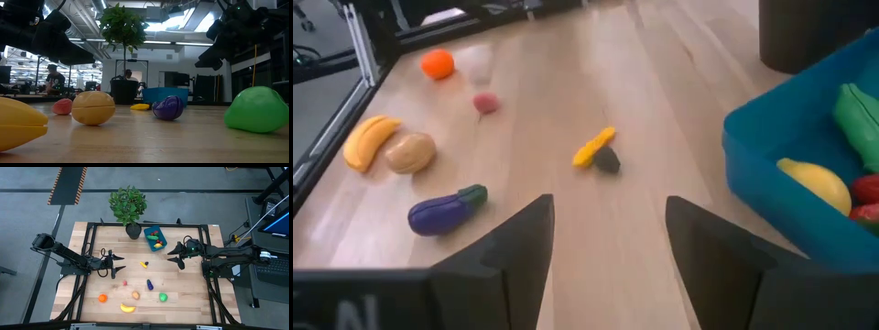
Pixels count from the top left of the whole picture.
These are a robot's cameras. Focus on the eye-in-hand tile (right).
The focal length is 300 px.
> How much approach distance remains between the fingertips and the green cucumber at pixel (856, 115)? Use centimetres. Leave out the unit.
13
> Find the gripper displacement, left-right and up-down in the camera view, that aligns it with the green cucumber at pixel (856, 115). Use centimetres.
right: 20, up: 1
